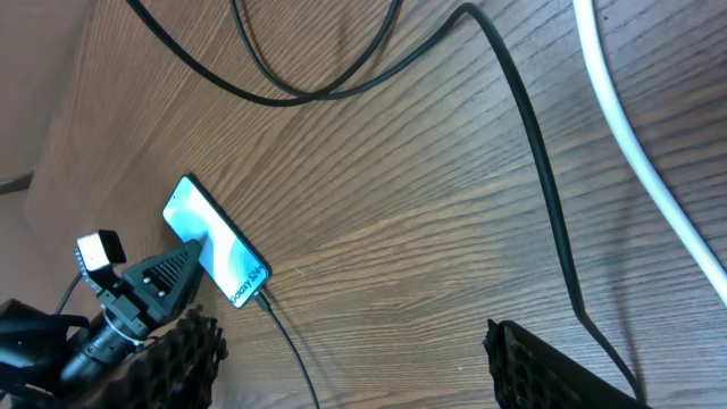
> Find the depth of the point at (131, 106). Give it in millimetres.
464 millimetres
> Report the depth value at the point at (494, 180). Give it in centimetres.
24.2 centimetres
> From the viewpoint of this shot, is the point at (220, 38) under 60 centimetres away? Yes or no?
Yes
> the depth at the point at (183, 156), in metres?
0.435 metres
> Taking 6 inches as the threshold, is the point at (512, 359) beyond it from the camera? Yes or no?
No
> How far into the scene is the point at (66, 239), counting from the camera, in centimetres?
79.2 centimetres
